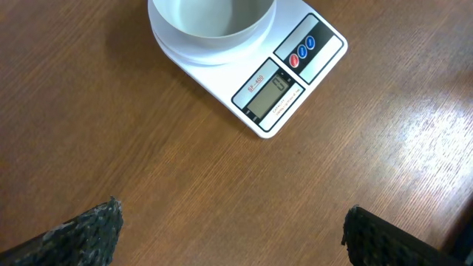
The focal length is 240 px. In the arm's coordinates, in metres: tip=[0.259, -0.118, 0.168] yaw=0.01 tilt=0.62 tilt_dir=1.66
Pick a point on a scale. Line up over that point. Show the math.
Scale: at (261, 74)
Spot straight below the gripper: (243, 189)
Gap right in the picture ≈ 0.020 m
Gap up in the picture ≈ 0.128 m
Picture right, in the arm's axes = (cos(yaw), sin(yaw)) = (cos(0.01), sin(0.01)) = (1.000, 0.010)
Picture up, in the arm's axes = (-sin(yaw), cos(yaw)) = (-0.010, 1.000)
Move = gap right × picture right + gap up × picture up = 0.020 × (1.000, 0.010) + 0.128 × (-0.010, 1.000) = (0.019, 0.128) m
Goal = tip + move = (0.259, -0.118) + (0.019, 0.128) = (0.278, 0.010) m
Length of the move = √(0.019² + 0.128²) = 0.129 m
Lined up to begin with (within 0.02 m)? 0.129 ≥ 0.02, so no
